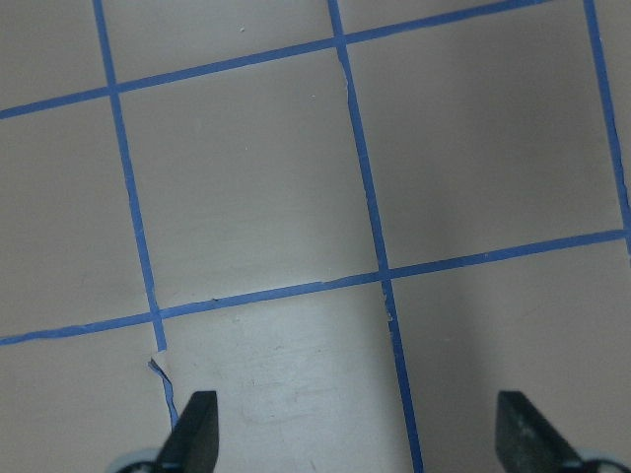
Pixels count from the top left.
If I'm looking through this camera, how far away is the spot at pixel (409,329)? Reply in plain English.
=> Somewhere near 0.468 metres.
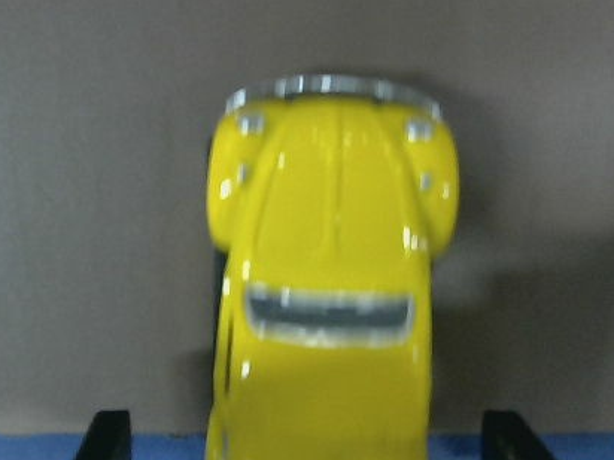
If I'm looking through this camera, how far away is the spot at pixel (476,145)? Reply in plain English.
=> Somewhere near 0.155 metres.
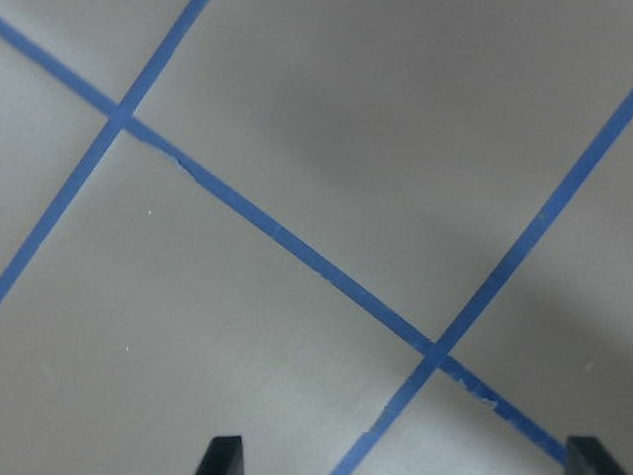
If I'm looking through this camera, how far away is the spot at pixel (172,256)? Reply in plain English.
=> Somewhere near 0.395 metres.
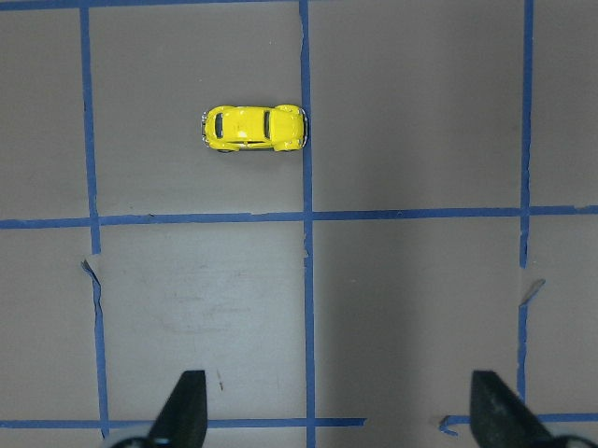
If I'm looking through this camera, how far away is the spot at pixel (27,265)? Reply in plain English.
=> Somewhere near 0.492 metres.
